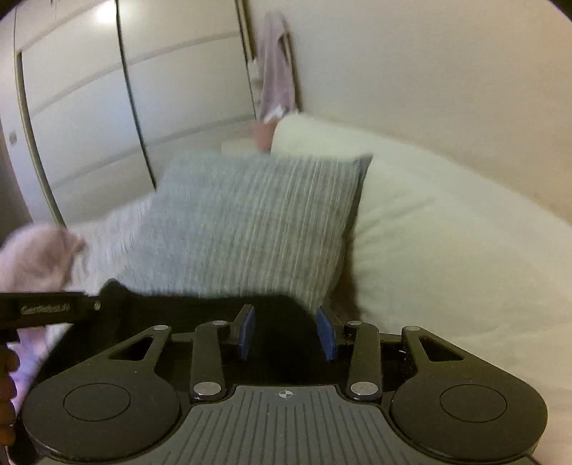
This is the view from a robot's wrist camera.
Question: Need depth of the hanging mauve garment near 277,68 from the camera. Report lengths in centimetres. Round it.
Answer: I'd say 100 cm.

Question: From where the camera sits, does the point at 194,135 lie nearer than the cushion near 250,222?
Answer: No.

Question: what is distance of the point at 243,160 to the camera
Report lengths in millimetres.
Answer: Maybe 442 mm.

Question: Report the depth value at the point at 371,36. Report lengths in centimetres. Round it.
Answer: 47 cm from the camera.

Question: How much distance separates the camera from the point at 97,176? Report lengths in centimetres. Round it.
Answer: Maybe 148 cm.

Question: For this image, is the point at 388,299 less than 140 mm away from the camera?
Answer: No.

